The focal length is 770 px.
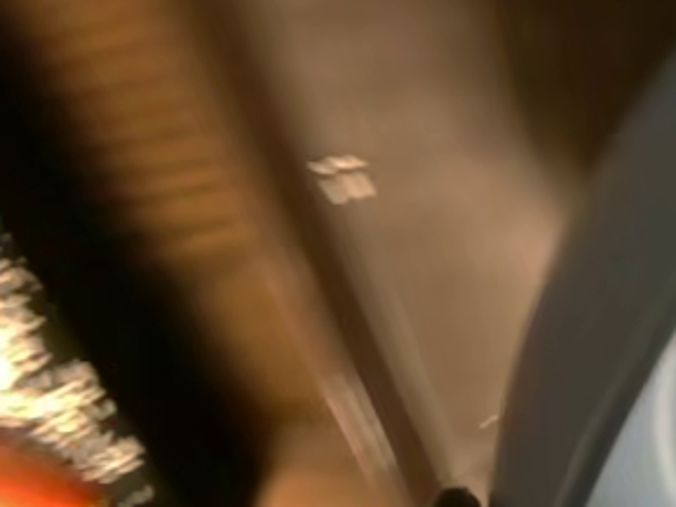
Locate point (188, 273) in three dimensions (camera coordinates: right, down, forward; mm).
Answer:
(-37, 5, 211)

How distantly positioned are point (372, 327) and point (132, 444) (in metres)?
0.06

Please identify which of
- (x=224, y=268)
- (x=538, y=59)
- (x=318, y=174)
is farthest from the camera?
(x=224, y=268)

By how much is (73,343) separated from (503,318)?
97 mm

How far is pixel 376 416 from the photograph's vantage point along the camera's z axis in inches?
8.46

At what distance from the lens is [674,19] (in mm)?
137

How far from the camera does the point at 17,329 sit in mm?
225

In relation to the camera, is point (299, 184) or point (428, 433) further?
point (428, 433)

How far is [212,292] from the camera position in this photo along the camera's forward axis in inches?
8.33

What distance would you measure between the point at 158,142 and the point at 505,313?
0.09m

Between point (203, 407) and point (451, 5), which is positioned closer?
point (451, 5)

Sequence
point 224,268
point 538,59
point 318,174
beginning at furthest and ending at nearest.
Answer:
point 224,268, point 318,174, point 538,59

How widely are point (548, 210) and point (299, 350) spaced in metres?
0.08

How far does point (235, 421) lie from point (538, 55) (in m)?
0.14

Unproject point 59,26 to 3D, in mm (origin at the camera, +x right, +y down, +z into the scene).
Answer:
(-60, -51, 186)

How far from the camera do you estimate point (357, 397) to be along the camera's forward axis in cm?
21.4

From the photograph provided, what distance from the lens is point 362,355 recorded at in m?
0.20

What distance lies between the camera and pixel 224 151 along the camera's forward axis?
0.615 feet

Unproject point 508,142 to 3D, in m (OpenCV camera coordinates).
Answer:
(0.037, -0.024, 0.161)

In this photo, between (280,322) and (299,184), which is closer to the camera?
(299,184)

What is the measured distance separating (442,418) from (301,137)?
85 millimetres

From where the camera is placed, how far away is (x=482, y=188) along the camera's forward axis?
16.8cm

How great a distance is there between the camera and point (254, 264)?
202 mm
